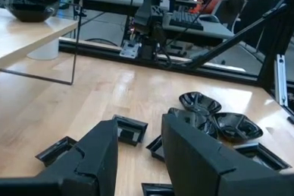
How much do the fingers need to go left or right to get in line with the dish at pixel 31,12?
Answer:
14.9 cm left
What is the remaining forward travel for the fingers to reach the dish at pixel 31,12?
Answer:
32.3 cm
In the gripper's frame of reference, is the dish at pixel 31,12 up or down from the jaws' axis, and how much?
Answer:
2.2 cm up
